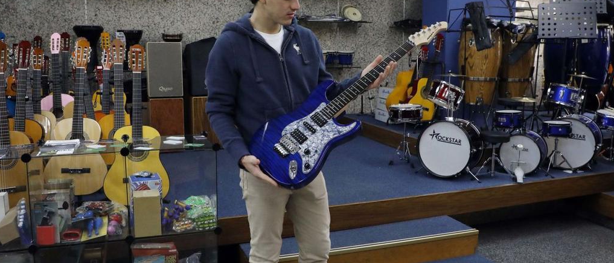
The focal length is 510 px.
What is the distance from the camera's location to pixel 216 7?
6357 mm

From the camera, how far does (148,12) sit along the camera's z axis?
6.07 meters

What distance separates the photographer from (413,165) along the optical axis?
4.59 meters

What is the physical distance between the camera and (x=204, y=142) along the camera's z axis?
263 centimetres

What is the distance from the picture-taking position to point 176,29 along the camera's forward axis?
6232 mm

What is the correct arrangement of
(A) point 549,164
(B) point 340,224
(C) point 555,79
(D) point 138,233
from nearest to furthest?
(D) point 138,233
(B) point 340,224
(A) point 549,164
(C) point 555,79

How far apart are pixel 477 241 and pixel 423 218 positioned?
1.52 feet

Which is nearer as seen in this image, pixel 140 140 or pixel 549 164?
pixel 140 140

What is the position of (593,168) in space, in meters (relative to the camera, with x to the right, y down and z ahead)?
(2.56, 0.33, 4.53)

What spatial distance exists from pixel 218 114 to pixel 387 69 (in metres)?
0.64

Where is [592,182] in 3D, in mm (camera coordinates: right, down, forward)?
(2409, 427, 4279)

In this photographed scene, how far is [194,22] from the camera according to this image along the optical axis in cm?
630

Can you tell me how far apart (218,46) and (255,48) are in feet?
0.44

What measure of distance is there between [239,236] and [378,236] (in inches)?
34.8

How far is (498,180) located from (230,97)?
2.97 m

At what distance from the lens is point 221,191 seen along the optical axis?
373cm

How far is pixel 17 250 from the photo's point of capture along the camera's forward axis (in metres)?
2.45

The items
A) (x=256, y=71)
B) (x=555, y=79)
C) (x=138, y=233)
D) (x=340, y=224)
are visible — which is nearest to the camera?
(x=256, y=71)

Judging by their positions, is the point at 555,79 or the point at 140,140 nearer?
the point at 140,140

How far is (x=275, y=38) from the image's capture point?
1.89 meters

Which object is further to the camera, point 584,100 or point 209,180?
point 584,100

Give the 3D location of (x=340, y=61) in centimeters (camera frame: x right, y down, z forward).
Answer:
(44, -93, 674)

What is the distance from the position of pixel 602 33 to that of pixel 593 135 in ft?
6.62
